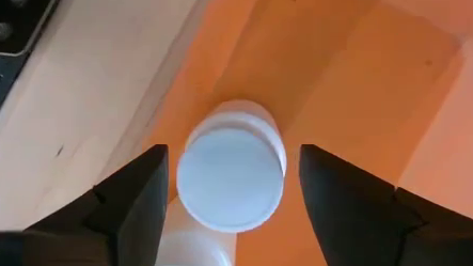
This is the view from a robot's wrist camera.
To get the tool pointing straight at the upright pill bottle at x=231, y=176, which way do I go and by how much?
left by 0.3 centimetres, down by 0.3 centimetres
